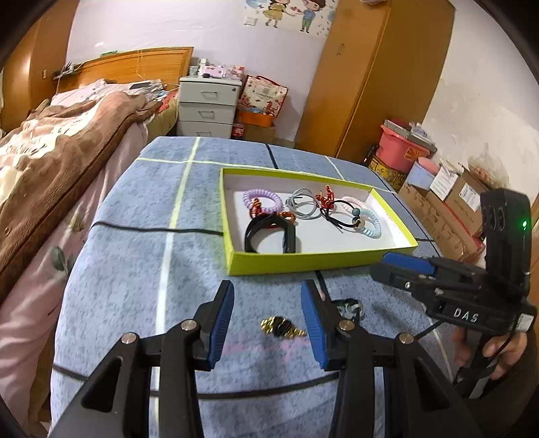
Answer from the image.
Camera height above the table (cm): 16.3
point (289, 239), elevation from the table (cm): 2.0
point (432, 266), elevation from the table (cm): 7.6
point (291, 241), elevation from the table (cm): 2.0
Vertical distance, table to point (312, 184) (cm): 2.3
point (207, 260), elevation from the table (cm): 0.0
